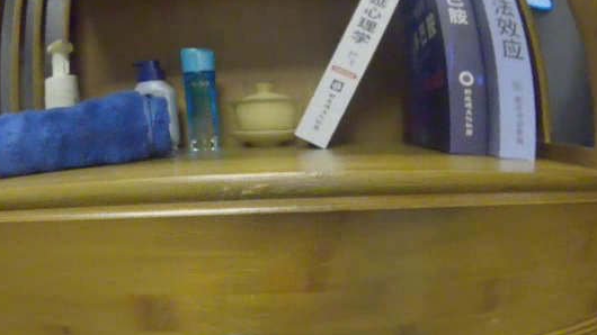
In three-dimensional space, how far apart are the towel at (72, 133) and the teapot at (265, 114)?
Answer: roughly 20.6 cm
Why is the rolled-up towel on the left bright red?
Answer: The rolled-up towel on the left is actually blue, not red.
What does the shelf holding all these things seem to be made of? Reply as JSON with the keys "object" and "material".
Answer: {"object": "shelf", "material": "wood"}
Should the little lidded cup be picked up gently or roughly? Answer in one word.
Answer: Gently
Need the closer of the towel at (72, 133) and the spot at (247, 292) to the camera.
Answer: The closer one is the spot at (247, 292).
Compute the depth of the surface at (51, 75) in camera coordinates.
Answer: 39.5 cm or so.
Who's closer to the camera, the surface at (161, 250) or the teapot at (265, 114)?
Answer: The surface at (161, 250) is closest.
